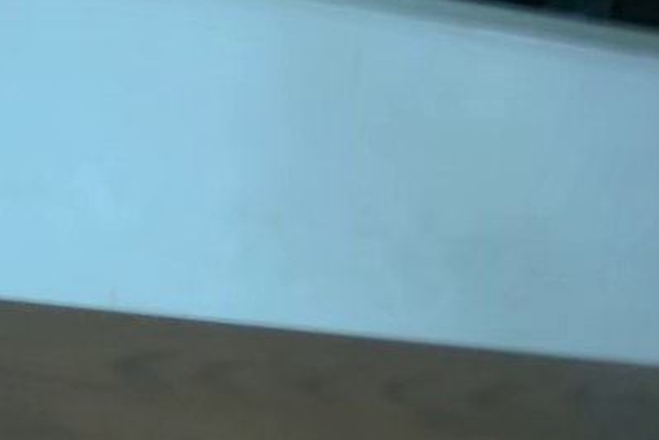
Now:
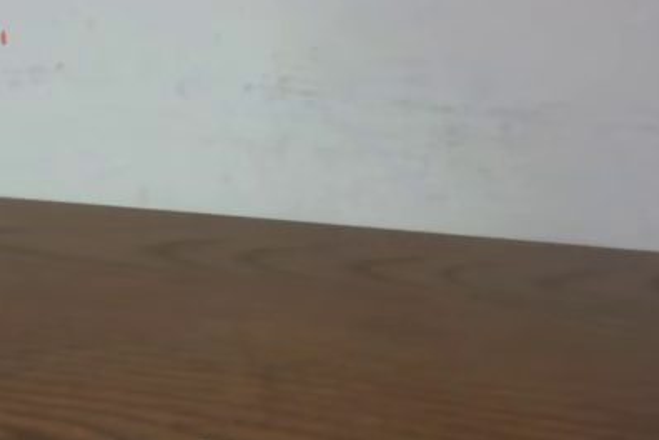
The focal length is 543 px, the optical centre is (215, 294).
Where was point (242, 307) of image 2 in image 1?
[200, 434]
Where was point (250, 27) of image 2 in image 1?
[216, 160]
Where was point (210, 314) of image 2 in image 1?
out of view
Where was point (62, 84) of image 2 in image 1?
[38, 199]
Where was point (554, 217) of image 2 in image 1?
[492, 325]
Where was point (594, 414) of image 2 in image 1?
out of view
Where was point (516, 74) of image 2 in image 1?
[457, 207]
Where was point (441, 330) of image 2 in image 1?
out of view
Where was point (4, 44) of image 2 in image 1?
out of view
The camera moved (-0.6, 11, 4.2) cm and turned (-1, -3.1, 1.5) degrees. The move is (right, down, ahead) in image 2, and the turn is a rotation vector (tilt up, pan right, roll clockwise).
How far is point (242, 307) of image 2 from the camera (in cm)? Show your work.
In image 1: (200, 434)
Lens distortion: small
Corrected for the turn = (200, 434) rotated by (1, 3.1, -1.5) degrees = (233, 424)
Disparity in y = 424 - 307 = 117 px
Pixels from centre = 424 - 294 = 130 px
Depth = (focal length * move down - pixels from centre * move ahead) / disparity = (543 * 11 - 130 * 4.2) / 117 = (5973 - 546) / 117 = 5427 / 117 = 46.4 cm
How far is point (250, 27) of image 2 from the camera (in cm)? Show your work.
In image 1: (216, 160)
Lens distortion: small
Corrected for the turn = (216, 160) rotated by (1, 3.1, -1.5) degrees = (242, 149)
Disparity in y = 149 - 27 = 122 px
Pixels from centre = 149 - 294 = -145 px
Depth = (focal length * move down - pixels from centre * move ahead) / disparity = (543 * 11 - (-145) * 4.2) / 122 = (5973 - (-609)) / 122 = 6582 / 122 = 54.0 cm
